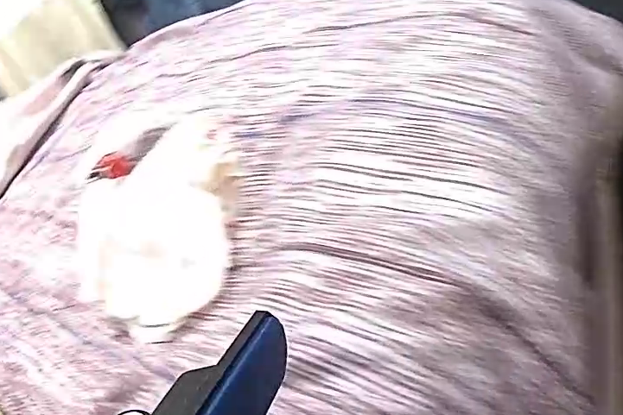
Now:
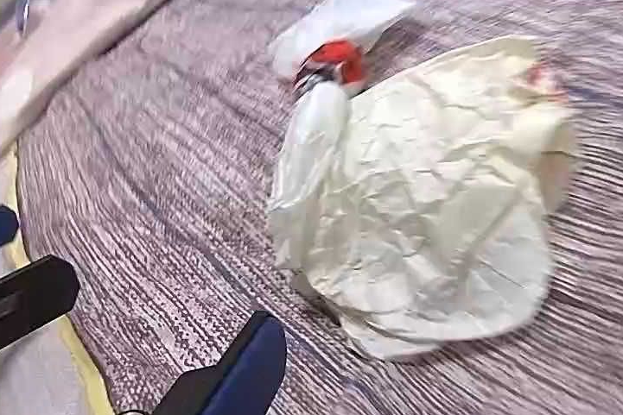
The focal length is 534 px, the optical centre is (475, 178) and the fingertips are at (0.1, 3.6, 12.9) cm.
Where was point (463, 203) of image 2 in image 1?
[177, 228]
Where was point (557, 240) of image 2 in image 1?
[242, 235]
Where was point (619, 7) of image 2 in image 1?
[272, 69]
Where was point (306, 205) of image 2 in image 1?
[95, 263]
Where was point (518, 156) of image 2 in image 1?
[204, 188]
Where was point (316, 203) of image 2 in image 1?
[101, 260]
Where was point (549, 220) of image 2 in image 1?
[231, 224]
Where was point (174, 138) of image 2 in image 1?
[27, 253]
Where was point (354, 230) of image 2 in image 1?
[123, 269]
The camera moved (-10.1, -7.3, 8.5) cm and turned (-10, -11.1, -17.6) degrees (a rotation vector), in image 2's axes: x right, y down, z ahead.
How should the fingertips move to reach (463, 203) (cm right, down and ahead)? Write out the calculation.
Match in image 1: (177, 228)
Lens distortion: too large to triangulate
Depth by eye ≈ 19.4 cm
Right of the camera = (x − centre x) × depth ÷ focal length = (463 − 475) × 19.4 ÷ 534 = -0.4 cm
Down from the camera = (y − centre y) × depth ÷ focal length = (203 − 178) × 19.4 ÷ 534 = 0.9 cm
From the fingertips = (right, down, depth) − fingertips = (-0.4, 0.9, 19.4) − (0.1, 3.6, 12.9) = (-0.5, -2.7, 6.5) cm
If I closed now, would that point be between the fingertips? no
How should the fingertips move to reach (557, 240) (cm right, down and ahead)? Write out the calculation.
Match in image 1: (242, 235)
Lens distortion: too large to triangulate
Depth by eye ≈ 20.2 cm
Right of the camera = (x − centre x) × depth ÷ focal length = (557 − 475) × 20.2 ÷ 534 = 3.1 cm
Down from the camera = (y − centre y) × depth ÷ focal length = (240 − 178) × 20.2 ÷ 534 = 2.3 cm
From the fingertips = (right, down, depth) − fingertips = (3.1, 2.3, 20.2) − (0.1, 3.6, 12.9) = (3.0, -1.3, 7.3) cm
If I closed now, would that point be between the fingertips? no
